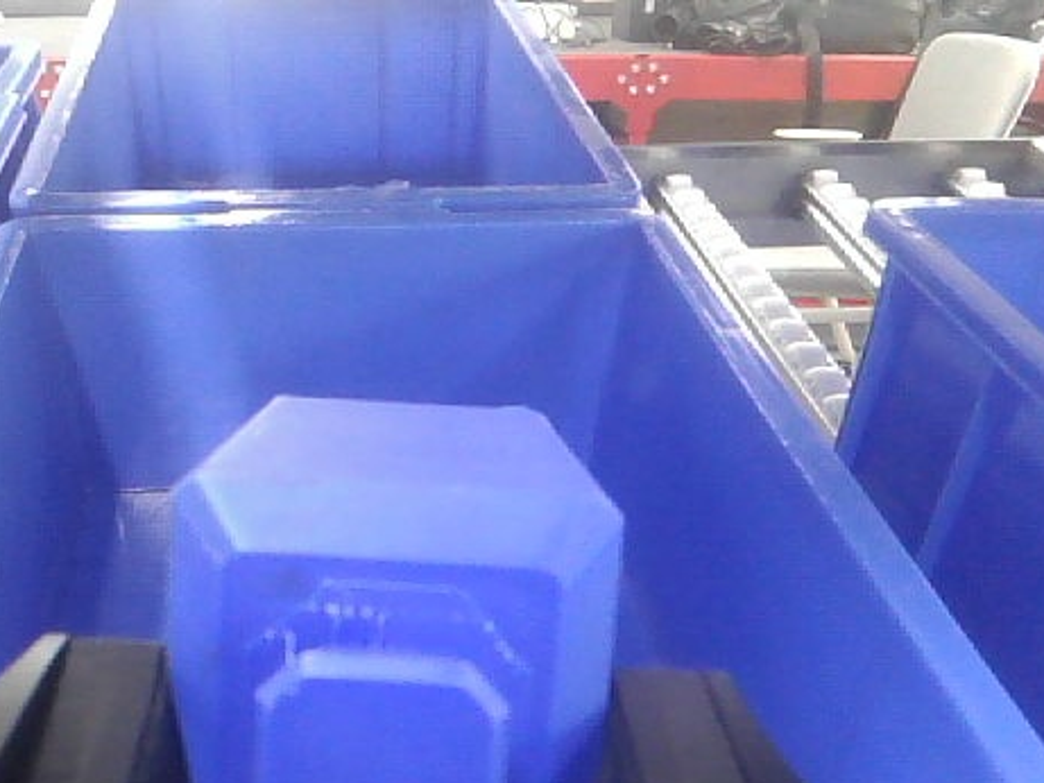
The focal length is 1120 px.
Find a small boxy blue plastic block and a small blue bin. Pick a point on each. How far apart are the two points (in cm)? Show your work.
Small boxy blue plastic block: pixel (392, 587), depth ≈ 9.4 cm
Small blue bin: pixel (977, 431), depth ≈ 53.1 cm
Difference across the image ≈ 29.1 cm
Depth difference = 53.1 - 9.4 = 43.7 cm
Total distance = √(difference across the image² + depth difference²) = √(29.1² + 43.7²) = 52.5 cm
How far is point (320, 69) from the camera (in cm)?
99.1
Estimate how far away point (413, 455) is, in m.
0.110
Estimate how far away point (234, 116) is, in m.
1.005
